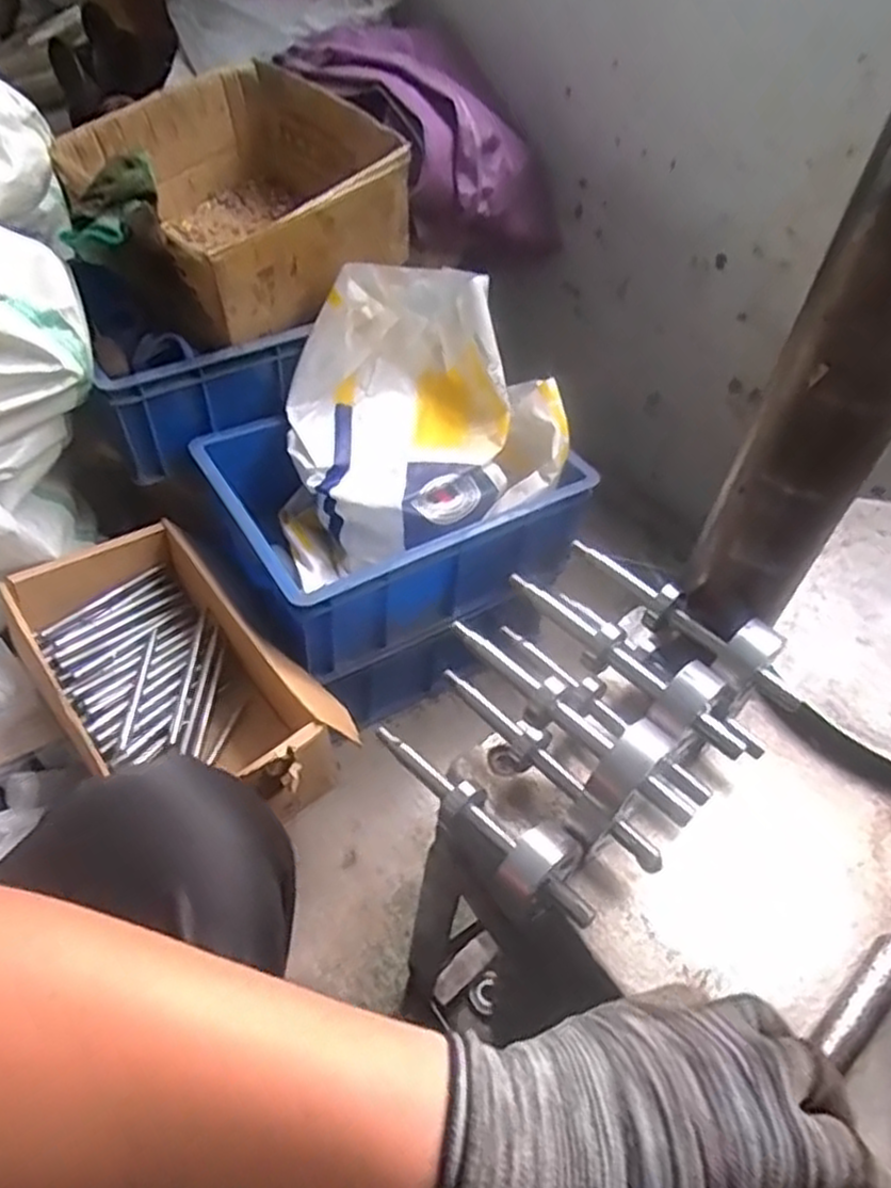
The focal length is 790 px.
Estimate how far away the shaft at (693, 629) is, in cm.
47.1
